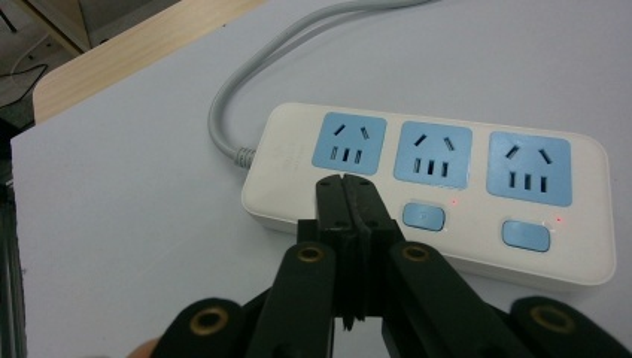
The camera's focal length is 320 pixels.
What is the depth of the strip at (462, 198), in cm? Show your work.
Real size ≈ 16.6 cm
Edges: (248, 174), (611, 215)
Size in pixels = √((611 − 248)² + (215 − 174)²) = 365 px
Depth = focal length × real size / size in pixels = 320 × 16.6 / 365 = 14.6 cm
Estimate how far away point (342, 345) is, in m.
0.16
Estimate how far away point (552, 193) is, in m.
0.14
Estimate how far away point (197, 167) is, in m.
0.22
